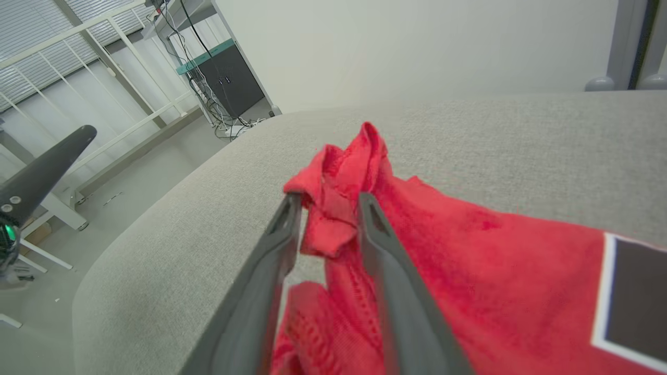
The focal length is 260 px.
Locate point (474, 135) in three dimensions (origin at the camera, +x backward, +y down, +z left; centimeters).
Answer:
(-25.1, -4.8, -14.1)

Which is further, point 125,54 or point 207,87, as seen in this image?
point 125,54

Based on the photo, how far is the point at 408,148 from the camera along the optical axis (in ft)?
0.881

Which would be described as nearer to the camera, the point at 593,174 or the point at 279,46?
the point at 593,174

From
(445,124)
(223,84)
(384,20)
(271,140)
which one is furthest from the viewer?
(223,84)

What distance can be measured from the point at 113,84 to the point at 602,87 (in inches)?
124.39

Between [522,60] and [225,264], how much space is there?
0.596 m

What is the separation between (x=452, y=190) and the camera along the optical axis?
0.199 metres

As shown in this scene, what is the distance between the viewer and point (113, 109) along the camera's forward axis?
2309mm

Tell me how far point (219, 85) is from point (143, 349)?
193.7cm

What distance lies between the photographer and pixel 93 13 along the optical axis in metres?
2.045

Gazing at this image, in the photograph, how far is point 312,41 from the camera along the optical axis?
0.738 metres

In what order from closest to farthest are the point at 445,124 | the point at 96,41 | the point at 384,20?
the point at 445,124, the point at 384,20, the point at 96,41

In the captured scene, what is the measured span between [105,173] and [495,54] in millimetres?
3121

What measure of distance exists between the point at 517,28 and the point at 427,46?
169mm

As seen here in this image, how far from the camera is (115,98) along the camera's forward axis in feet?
7.503

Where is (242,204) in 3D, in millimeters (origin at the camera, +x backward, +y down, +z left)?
(-299, 24, 106)

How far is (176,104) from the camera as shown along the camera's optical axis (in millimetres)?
2520

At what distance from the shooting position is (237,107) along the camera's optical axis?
193.2 cm

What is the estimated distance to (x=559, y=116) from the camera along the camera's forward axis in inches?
9.22

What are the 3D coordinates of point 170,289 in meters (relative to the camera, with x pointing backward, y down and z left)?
(-0.231, 0.098, 0.150)

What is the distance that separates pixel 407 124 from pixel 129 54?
117.29 inches

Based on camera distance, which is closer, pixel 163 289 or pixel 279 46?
pixel 163 289
